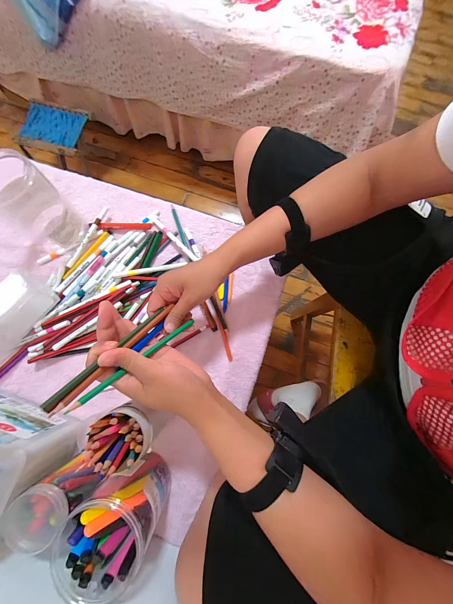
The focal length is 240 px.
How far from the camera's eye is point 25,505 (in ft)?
0.977

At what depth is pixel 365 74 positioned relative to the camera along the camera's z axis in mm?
596

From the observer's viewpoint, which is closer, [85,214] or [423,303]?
[423,303]

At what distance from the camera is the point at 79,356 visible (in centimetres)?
43.0

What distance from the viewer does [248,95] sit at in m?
0.698

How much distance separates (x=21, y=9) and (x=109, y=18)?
30.0 cm

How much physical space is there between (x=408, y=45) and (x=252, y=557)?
1142 millimetres

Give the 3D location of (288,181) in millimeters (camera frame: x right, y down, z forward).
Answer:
(120, -235, 460)

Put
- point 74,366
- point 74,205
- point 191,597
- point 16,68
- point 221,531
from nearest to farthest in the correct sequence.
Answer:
point 191,597
point 221,531
point 74,366
point 74,205
point 16,68

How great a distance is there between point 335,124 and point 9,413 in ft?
3.266

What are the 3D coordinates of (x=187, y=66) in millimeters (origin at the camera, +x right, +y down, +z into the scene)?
(-114, -685, 683)

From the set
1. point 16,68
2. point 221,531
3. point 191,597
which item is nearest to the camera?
point 191,597

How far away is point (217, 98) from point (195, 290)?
74.7cm

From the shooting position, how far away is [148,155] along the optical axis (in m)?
1.067

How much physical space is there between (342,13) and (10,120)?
4.615 ft

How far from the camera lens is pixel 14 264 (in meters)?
0.462

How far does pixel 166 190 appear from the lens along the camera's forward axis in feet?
3.424

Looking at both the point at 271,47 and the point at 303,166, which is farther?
the point at 271,47

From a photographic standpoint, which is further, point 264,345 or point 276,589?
point 264,345

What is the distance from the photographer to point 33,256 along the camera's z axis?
1.515ft

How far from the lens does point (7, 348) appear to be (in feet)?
1.340

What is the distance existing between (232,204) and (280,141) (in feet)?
2.108

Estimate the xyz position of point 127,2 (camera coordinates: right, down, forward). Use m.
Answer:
(-0.262, -0.790, 0.621)
